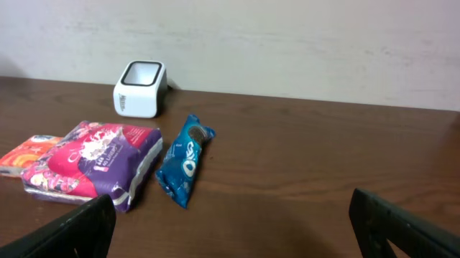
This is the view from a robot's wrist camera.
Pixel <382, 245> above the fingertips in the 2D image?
No.
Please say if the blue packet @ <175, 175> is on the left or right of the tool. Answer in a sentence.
For alignment with the blue packet @ <175, 175>, the direction of travel is left.
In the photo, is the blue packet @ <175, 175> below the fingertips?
No.
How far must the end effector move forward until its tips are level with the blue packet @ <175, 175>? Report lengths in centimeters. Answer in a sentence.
The remaining forward travel before the fingers are even with the blue packet @ <175, 175> is 17.3 centimeters.
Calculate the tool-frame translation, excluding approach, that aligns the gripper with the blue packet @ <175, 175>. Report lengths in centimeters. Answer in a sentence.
Aligning the claw with the blue packet @ <175, 175> in gripper coordinates takes 6.8 centimeters to the left and 10.7 centimeters down.
